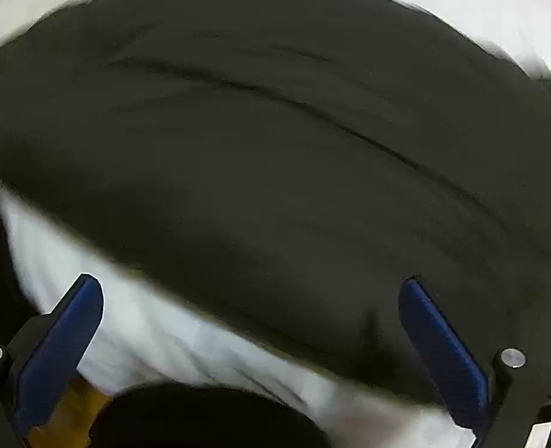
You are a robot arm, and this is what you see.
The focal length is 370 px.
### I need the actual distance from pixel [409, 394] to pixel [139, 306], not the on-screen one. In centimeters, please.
15.0

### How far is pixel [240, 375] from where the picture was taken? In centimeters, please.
17.4

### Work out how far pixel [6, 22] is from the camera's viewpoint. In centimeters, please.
36.3

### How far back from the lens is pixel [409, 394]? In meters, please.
0.156

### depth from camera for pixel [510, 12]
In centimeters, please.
40.1

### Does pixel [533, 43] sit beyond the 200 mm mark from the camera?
Yes

